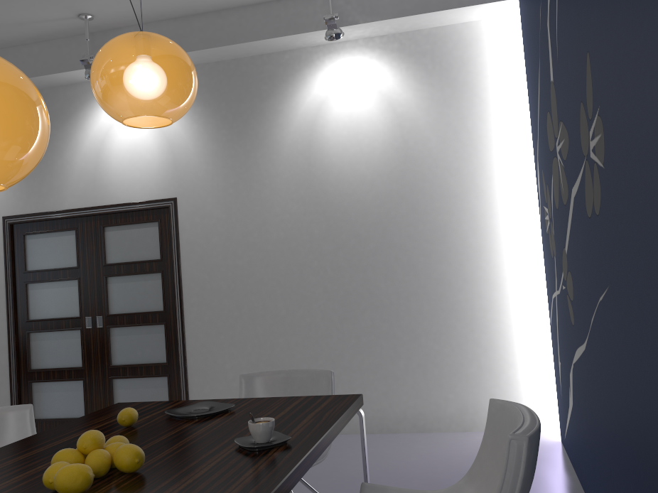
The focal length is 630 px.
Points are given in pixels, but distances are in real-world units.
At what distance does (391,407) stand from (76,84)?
157 inches

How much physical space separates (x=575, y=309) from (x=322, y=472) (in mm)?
2015

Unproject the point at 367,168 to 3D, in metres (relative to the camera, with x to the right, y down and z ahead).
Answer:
(0.31, -0.63, 5.10)

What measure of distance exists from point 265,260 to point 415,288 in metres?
1.27

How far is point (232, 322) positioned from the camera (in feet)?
17.5

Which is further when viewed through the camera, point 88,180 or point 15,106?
point 88,180

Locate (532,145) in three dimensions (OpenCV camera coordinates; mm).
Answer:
(1566, -773, 4806)

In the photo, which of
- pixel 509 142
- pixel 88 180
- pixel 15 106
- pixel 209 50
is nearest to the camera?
pixel 15 106

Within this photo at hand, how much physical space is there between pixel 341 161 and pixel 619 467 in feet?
11.0

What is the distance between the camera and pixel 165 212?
18.2ft

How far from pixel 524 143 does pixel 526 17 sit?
1020 mm

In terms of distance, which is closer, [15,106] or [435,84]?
[15,106]

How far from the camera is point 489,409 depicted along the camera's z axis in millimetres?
2219

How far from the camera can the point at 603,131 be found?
2086 millimetres

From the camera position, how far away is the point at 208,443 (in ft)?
6.55

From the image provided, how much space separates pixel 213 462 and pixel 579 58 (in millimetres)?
1952

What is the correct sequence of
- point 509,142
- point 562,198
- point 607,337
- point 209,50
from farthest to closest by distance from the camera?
point 209,50 → point 509,142 → point 562,198 → point 607,337

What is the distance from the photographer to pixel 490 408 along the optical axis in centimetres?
222

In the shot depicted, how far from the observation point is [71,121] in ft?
18.9

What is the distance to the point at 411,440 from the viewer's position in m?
4.76

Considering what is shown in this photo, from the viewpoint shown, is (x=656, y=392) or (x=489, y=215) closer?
(x=656, y=392)

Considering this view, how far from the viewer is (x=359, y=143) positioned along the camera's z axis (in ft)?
16.8

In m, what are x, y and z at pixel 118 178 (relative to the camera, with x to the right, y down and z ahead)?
(-1.87, -0.60, 5.64)
